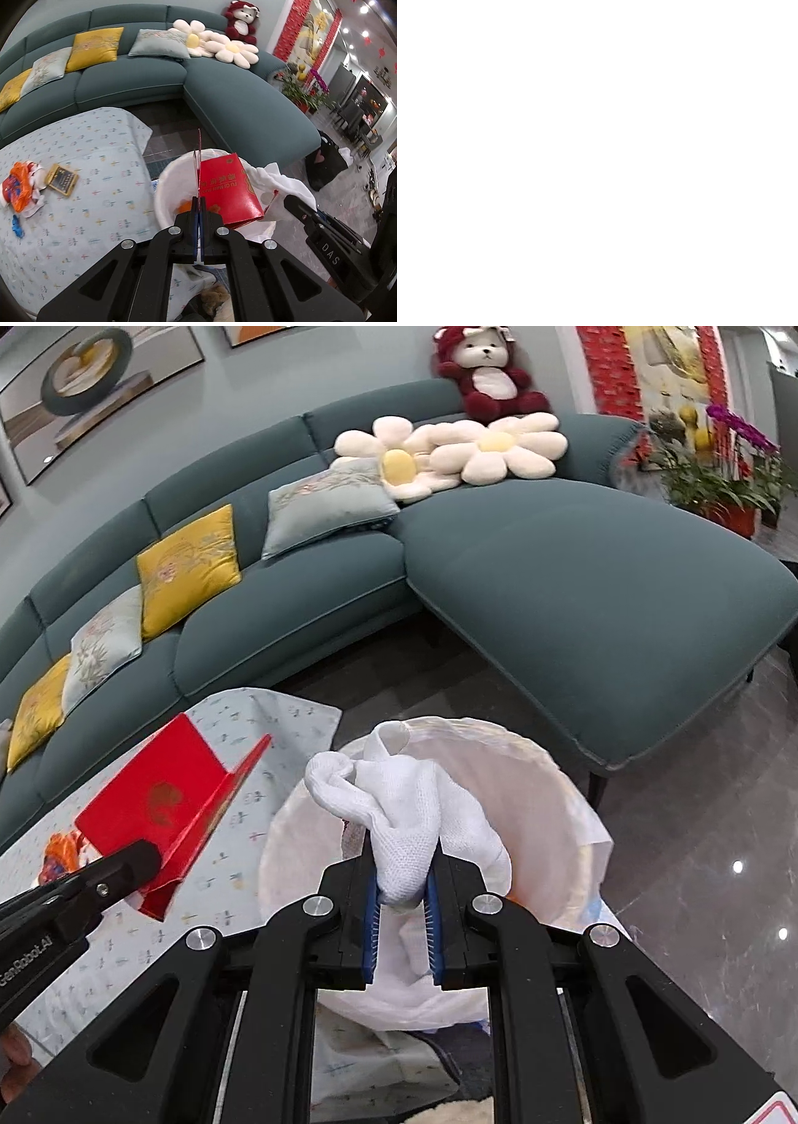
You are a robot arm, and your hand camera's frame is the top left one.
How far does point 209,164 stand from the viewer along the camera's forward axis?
0.514ft

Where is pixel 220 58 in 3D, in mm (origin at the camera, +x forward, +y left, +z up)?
(1032, -177, 833)

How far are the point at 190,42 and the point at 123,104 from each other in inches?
32.44

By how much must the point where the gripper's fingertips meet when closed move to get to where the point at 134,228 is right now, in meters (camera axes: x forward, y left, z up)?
(0.100, 0.111, -0.082)

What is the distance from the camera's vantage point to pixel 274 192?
15.9 cm

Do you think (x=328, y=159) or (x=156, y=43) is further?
(x=328, y=159)

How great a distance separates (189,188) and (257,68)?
1267 mm

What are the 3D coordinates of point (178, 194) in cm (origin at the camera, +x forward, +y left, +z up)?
(38.0, 5.2, -8.5)

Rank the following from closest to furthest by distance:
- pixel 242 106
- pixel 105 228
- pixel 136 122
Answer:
1. pixel 105 228
2. pixel 136 122
3. pixel 242 106

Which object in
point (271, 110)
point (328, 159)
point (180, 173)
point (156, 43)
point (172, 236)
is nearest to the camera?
point (172, 236)

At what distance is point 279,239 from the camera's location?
0.71 meters

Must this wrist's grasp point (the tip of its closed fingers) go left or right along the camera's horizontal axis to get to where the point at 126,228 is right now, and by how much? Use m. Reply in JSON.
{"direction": "left", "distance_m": 0.127}

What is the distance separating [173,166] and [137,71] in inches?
28.91

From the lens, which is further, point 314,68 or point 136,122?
point 314,68

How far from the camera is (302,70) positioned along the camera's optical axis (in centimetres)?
163.4

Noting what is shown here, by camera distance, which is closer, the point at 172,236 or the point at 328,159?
the point at 172,236

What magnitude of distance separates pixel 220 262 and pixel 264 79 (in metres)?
1.46

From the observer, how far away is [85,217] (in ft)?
0.70

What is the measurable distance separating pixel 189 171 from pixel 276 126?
50.5cm

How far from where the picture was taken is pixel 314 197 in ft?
3.18

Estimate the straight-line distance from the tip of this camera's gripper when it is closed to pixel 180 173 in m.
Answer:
0.20

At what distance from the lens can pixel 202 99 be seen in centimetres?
73.1

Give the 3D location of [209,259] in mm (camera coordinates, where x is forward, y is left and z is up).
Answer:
(64, -5, -49)

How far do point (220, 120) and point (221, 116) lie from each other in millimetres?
21

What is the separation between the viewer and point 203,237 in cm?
7.5

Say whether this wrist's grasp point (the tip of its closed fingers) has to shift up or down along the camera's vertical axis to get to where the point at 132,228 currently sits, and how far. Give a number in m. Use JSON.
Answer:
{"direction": "down", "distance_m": 0.083}

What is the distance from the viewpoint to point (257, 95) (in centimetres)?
75.6
